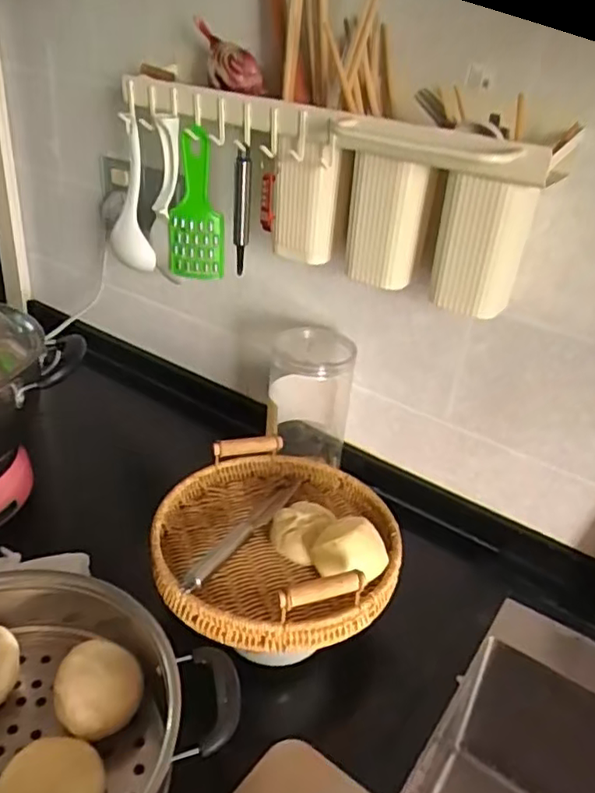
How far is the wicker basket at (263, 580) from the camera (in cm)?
59.3
